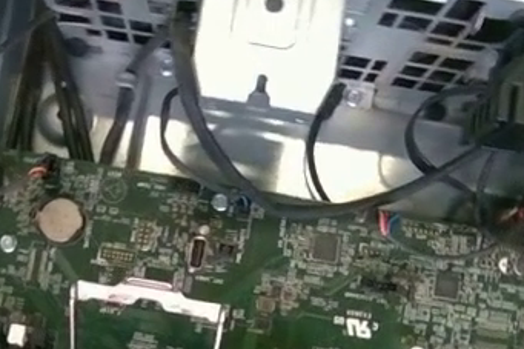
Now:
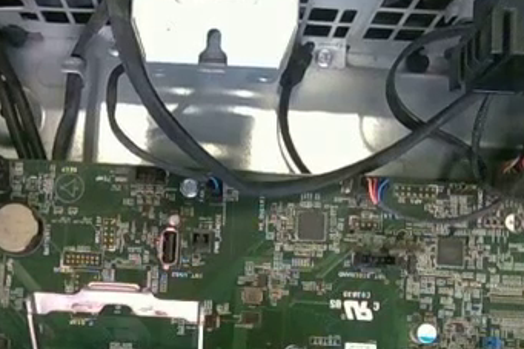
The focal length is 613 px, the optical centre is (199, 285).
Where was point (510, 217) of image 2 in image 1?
[504, 260]
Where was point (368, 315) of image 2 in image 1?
[366, 334]
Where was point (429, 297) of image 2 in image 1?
[423, 323]
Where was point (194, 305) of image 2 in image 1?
[217, 307]
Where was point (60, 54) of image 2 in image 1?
[116, 68]
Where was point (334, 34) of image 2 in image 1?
[364, 78]
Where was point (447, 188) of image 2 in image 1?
[450, 228]
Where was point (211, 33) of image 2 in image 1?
[259, 77]
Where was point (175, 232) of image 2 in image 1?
[204, 241]
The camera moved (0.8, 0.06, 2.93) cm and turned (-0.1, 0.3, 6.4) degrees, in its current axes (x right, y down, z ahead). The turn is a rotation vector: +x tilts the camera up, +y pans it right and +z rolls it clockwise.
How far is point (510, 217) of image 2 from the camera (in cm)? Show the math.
Match in image 1: (504, 260)
Lens distortion: small
Without the rotation = (504, 260) rotated by (0.1, -0.3, -6.4) degrees = (495, 225)
Disparity in x = 495 - 510 = -15 px
Pixels from centre = 495 - 199 = 296 px
Depth = (focal length * move right - pixels from centre * move ahead) / disparity = (613 * 0.8 - 296 * 2.93) / (-15) = (490.4 - 867.28) / (-15) = -376.88 / (-15) = 25.1 cm
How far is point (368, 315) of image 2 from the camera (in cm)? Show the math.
Match in image 1: (366, 334)
Lens distortion: small
Without the rotation = (366, 334) rotated by (0.1, -0.3, -6.4) degrees = (367, 314)
Disparity in x = 367 - 368 = -1 px, too small to triangulate
Depth by eye ≈ 25.1 cm
